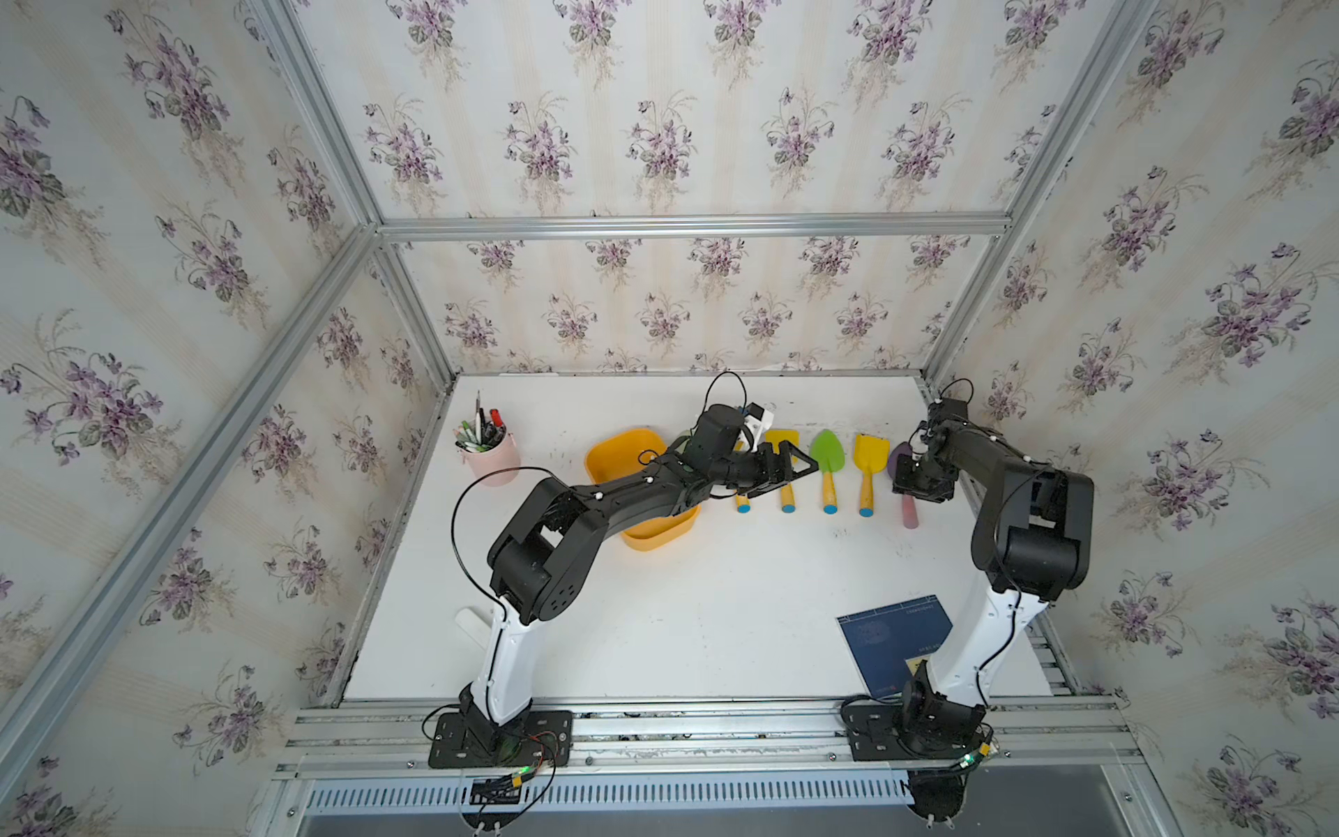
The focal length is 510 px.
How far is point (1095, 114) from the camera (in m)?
0.807
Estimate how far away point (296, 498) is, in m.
0.787
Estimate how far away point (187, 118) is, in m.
0.609
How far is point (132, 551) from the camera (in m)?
0.522
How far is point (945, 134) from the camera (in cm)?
87.7
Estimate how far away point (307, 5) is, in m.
0.722
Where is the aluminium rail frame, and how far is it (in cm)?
(718, 761), 73.9 cm
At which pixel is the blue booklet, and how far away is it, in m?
(879, 641), 0.835 m
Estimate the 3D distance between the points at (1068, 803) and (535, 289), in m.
1.239
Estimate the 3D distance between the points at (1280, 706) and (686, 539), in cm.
78.0
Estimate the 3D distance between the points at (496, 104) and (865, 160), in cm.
63.7
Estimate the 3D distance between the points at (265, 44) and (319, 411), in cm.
52.7
